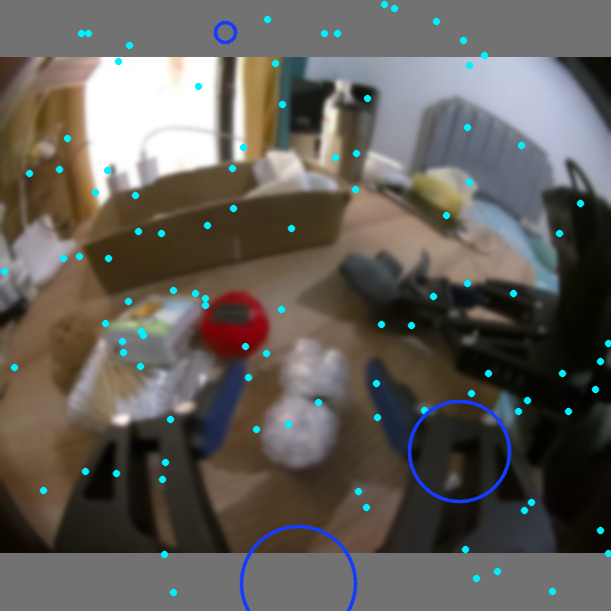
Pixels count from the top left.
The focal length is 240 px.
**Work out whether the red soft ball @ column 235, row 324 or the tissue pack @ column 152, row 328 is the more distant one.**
The red soft ball.

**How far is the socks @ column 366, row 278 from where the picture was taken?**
16 cm.

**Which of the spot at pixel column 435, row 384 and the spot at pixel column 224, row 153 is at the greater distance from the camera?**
The spot at pixel column 224, row 153.

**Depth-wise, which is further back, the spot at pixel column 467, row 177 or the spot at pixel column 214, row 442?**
The spot at pixel column 467, row 177.

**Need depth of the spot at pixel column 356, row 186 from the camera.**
40 cm.

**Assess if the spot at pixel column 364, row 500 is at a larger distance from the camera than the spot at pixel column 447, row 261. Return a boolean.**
False

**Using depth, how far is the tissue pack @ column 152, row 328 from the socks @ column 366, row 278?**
14 cm.

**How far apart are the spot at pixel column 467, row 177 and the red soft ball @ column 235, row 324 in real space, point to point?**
46 cm.

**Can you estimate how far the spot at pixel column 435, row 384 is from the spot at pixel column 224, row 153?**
138 cm.

